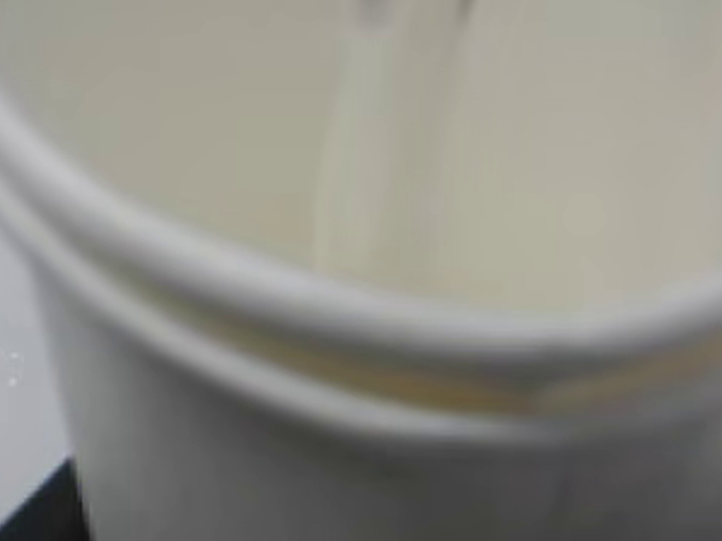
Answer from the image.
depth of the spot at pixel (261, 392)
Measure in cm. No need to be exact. Its depth is about 6 cm.
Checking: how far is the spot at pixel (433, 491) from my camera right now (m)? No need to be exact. The camera is 0.06 m from the spot at pixel (433, 491).
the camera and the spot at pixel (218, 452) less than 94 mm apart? Yes
